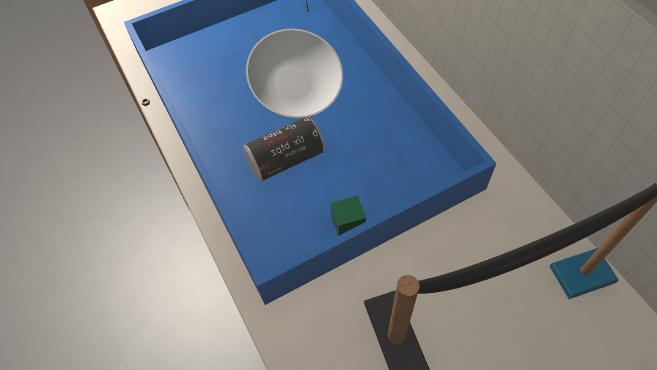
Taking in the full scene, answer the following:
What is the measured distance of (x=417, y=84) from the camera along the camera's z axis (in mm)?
934

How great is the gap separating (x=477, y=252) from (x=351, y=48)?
1.555ft

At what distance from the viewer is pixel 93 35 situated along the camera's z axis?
7.996 ft

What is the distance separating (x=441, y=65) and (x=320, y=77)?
0.545 m

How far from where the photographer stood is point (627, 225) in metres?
0.674

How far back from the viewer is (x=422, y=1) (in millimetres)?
1350

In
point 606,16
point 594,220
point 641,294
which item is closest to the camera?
point 594,220

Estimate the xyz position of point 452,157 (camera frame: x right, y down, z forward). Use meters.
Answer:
(0.209, -0.046, 0.934)

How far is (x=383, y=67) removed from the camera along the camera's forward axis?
1.027m

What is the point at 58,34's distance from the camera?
2447mm

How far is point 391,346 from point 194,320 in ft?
3.674

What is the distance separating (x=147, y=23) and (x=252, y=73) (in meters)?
0.274

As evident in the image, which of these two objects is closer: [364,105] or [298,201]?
[298,201]

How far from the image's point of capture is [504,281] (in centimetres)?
81.7

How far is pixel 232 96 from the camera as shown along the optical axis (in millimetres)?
1023

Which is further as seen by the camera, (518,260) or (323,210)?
(323,210)

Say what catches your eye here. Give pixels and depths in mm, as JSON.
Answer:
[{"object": "block", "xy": [347, 214], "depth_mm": 829}, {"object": "bowl", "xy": [294, 73], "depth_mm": 962}, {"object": "can", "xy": [284, 148], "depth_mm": 882}]

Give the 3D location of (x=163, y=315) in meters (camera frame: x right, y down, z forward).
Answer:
(-0.520, 0.411, 1.748)
